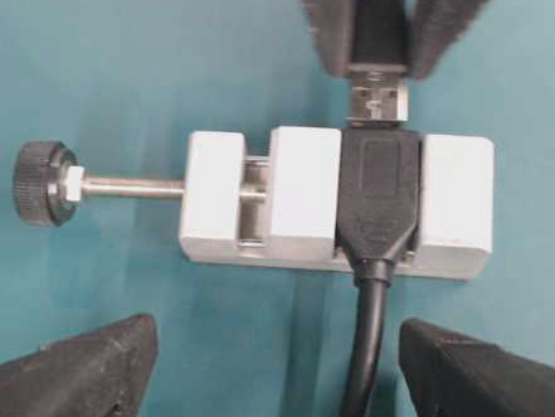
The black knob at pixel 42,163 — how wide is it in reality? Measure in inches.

0.4 in

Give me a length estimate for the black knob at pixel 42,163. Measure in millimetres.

19 mm

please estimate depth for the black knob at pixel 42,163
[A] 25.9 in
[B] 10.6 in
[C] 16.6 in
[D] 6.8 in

[D] 6.8 in

